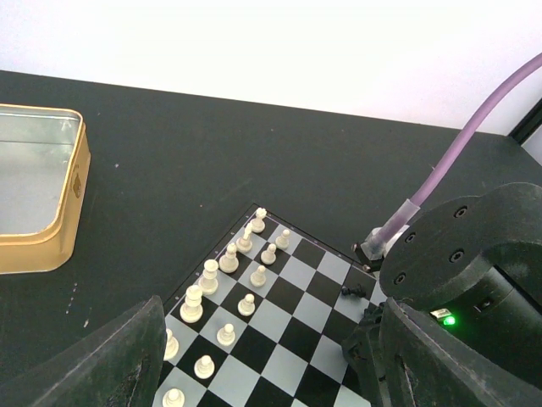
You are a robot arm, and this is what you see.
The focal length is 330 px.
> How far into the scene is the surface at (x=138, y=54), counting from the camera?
It's about 54.1 cm away.
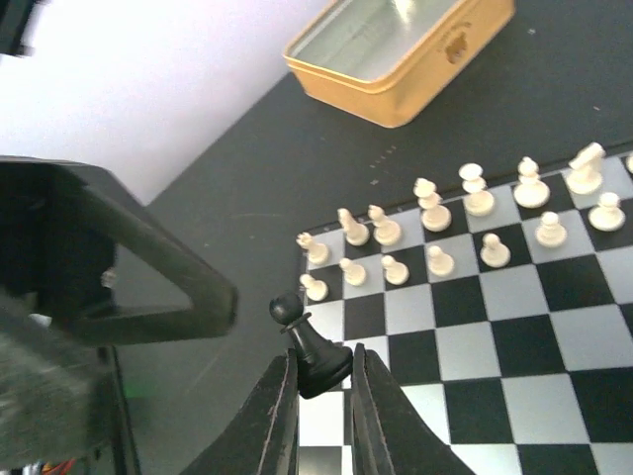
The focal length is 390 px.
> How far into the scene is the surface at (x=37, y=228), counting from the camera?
It's about 13.2 cm away.
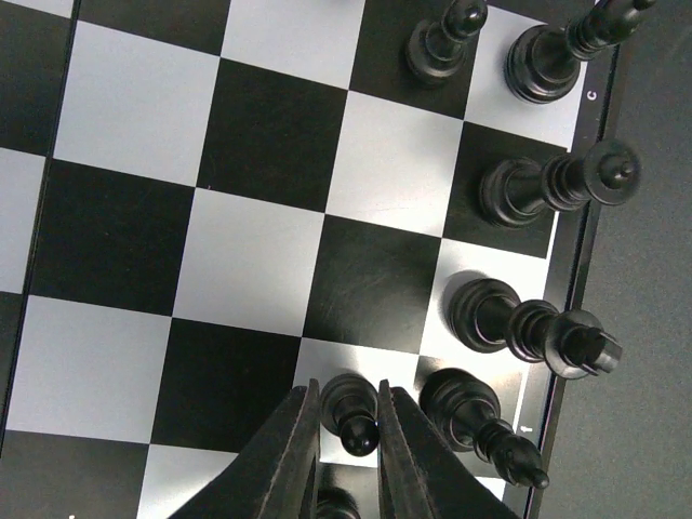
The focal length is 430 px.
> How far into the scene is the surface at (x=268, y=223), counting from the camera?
It's about 10.4 cm away.
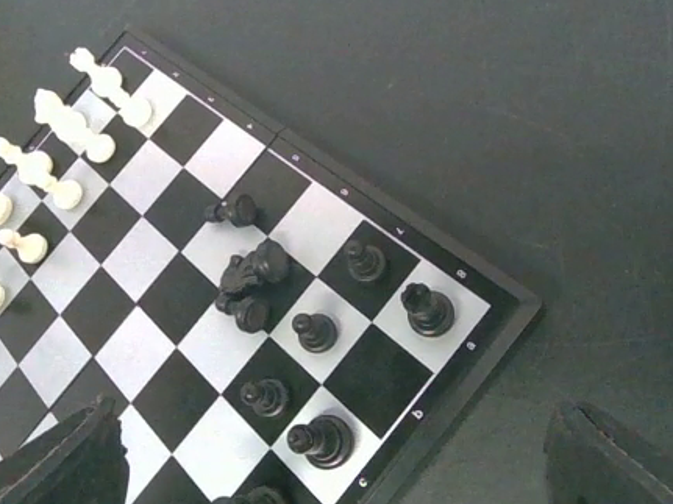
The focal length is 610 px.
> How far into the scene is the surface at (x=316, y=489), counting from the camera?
It's about 22.9 cm away.
